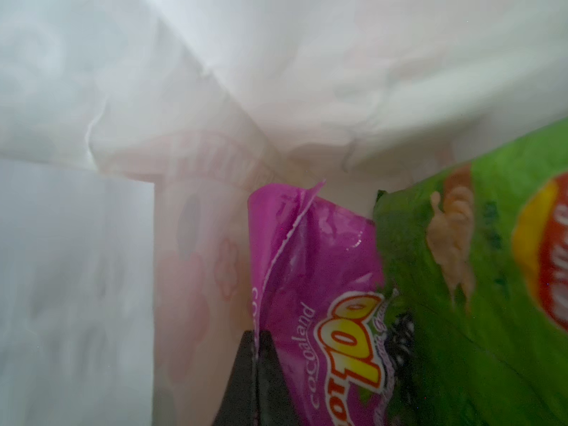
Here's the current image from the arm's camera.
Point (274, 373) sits 7.2 cm from the camera.
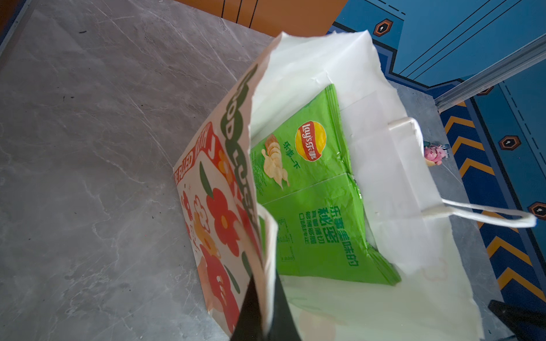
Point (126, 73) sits 33.8 cm from the camera.
